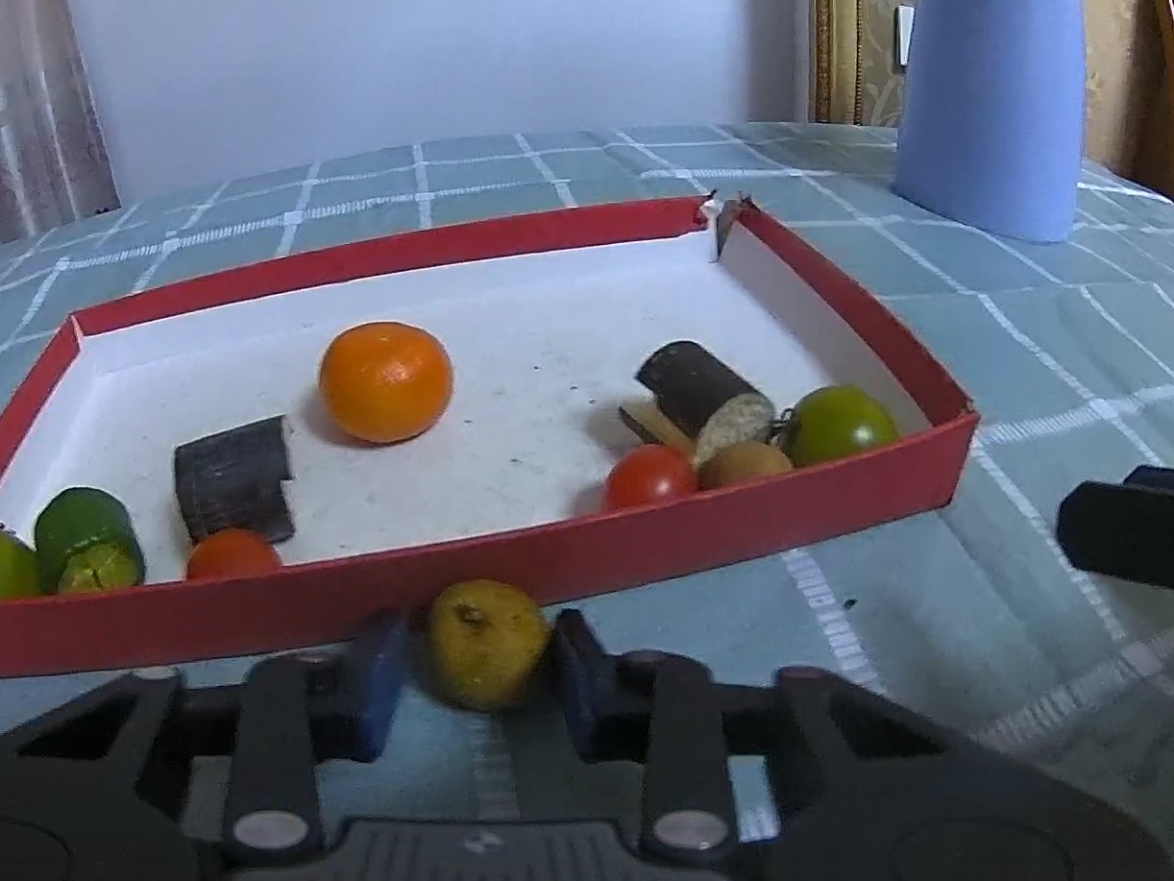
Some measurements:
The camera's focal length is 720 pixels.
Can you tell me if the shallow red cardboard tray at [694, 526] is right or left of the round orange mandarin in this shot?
right
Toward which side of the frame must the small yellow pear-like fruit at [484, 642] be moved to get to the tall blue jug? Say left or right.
right
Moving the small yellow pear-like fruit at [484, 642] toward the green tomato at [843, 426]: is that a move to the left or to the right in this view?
right
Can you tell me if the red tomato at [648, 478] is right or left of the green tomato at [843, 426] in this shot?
left
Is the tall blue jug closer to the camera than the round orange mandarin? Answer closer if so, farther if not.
farther
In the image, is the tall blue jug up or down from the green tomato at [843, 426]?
up
